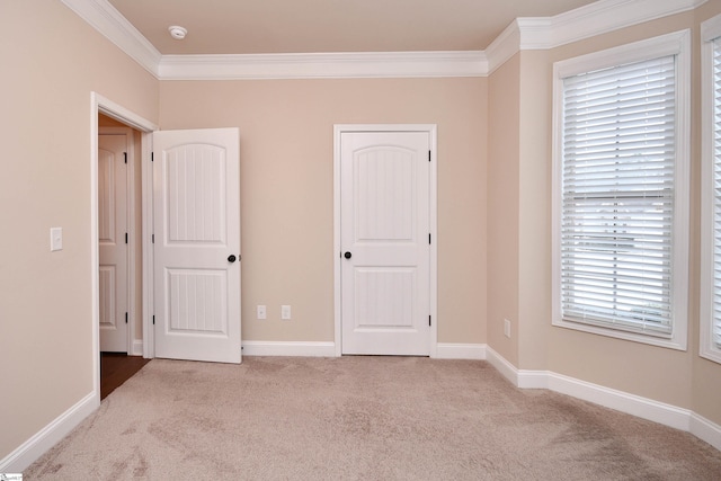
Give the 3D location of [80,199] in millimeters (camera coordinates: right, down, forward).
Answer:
(-1735, -251, 2252)

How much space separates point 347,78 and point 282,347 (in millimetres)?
2510

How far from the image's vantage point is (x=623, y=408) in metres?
2.38

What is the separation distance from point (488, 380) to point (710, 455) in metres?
1.26

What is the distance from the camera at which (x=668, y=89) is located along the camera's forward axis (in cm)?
220

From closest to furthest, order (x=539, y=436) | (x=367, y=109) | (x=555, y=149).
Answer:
1. (x=539, y=436)
2. (x=555, y=149)
3. (x=367, y=109)

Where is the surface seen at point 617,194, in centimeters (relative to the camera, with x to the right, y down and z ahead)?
(169, -30, 239)

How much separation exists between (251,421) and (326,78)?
279 cm

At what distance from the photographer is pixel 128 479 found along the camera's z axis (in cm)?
174

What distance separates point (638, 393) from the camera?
7.68 ft

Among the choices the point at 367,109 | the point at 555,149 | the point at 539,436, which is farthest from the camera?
the point at 367,109

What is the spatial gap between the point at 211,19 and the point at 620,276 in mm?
3348

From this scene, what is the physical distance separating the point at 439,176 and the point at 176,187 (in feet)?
7.62

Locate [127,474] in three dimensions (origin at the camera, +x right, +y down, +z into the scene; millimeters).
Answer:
(-1131, 1139, 1767)

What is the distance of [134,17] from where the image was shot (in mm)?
2598

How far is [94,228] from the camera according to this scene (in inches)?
93.4

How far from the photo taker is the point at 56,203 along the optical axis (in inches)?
81.6

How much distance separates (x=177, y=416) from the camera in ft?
7.53

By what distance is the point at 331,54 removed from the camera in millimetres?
3191

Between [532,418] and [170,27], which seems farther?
[170,27]

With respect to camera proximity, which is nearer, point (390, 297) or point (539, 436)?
point (539, 436)

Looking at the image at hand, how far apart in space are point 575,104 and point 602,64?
0.89 ft

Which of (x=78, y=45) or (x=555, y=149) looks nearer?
(x=78, y=45)
